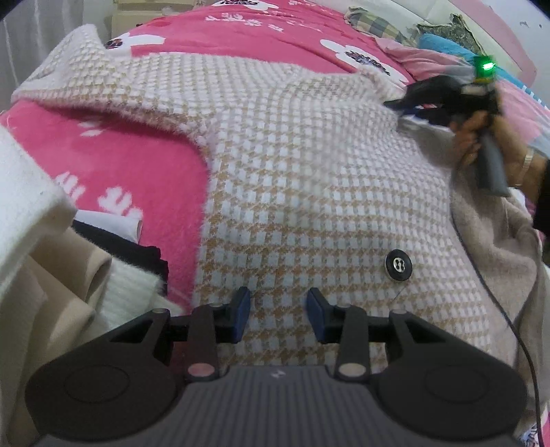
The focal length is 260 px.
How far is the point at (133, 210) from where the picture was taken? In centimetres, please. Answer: Maybe 16.0 cm.
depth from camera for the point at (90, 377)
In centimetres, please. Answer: Around 4.5 cm.
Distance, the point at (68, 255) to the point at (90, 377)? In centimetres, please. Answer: Estimated: 6.2 cm.
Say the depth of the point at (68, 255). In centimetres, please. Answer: Approximately 8.2 cm.
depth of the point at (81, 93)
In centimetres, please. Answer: Around 16.3 cm.
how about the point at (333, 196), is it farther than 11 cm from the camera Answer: Yes
